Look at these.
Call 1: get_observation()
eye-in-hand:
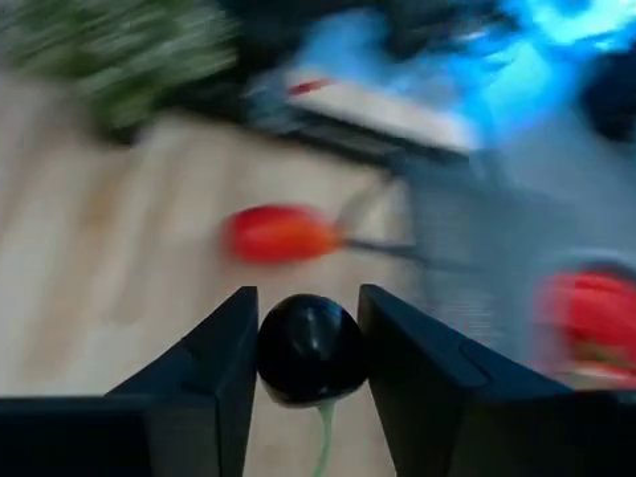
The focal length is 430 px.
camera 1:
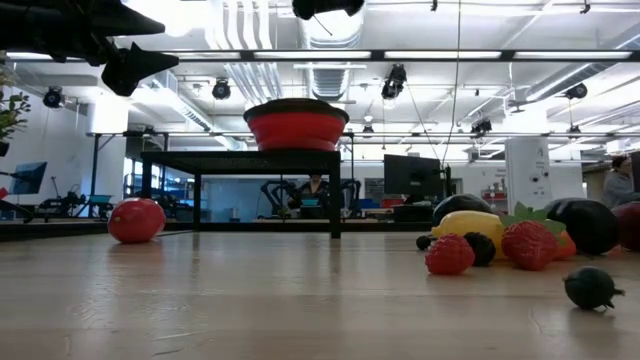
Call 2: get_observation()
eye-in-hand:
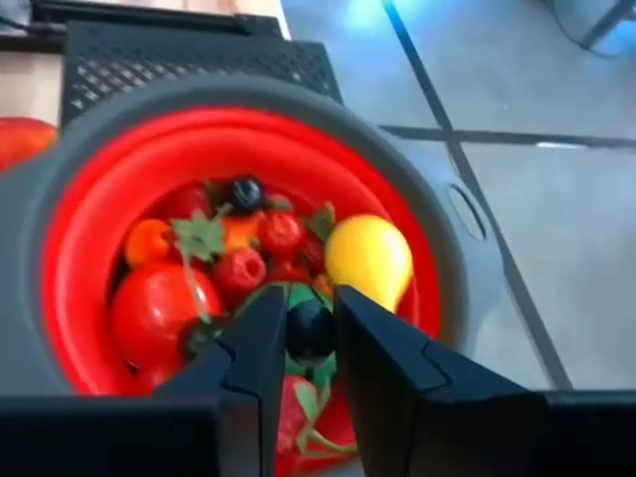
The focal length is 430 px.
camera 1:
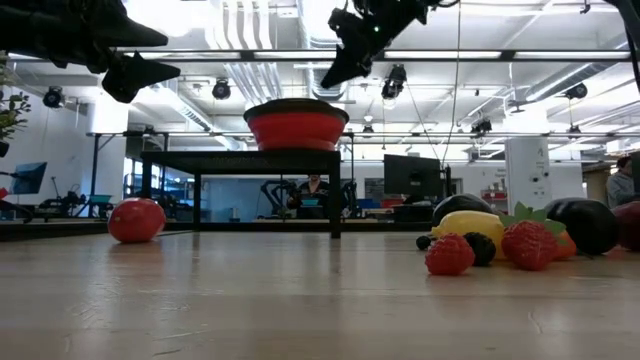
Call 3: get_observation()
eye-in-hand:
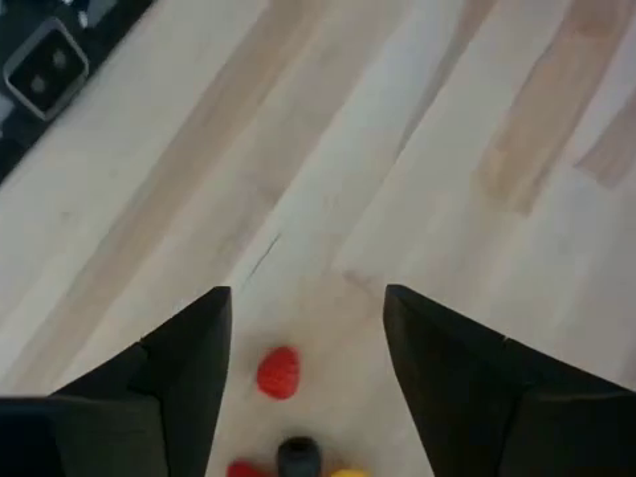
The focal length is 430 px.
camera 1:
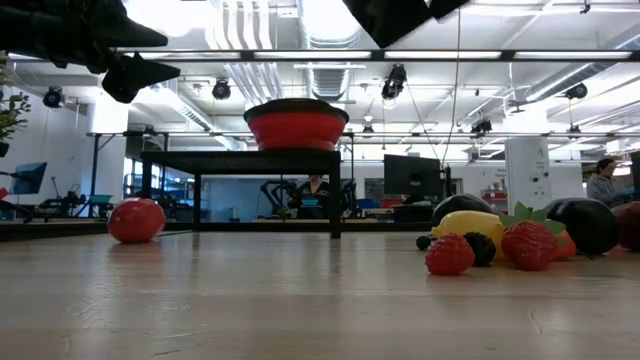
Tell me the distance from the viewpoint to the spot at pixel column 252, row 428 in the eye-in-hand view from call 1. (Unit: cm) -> It's roughly 34.9 cm from the lens.
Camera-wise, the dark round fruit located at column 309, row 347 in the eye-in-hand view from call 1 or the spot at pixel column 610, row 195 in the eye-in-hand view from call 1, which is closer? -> The dark round fruit located at column 309, row 347 in the eye-in-hand view from call 1 is the nearer one.
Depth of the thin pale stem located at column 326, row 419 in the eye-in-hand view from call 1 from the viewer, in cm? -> Approximately 37.9 cm.
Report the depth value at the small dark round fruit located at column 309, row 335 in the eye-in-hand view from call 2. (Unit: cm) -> I'd say 10.1 cm.
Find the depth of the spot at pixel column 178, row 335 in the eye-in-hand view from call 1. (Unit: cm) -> Looks like 36.5 cm.
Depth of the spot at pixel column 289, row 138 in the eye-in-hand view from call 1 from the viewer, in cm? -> Its depth is about 55.1 cm.
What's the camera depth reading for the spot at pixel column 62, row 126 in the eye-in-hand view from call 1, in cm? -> It's about 43.5 cm away.
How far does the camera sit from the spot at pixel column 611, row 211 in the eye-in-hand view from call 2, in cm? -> The spot at pixel column 611, row 211 in the eye-in-hand view from call 2 sits about 199.7 cm away.
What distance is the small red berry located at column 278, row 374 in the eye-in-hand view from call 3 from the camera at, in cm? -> Roughly 23.1 cm.
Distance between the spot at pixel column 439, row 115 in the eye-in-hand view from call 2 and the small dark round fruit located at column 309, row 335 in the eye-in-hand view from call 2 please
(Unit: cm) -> Roughly 201.0 cm.
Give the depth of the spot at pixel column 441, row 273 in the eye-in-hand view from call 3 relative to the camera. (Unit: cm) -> I'd estimate 26.1 cm.
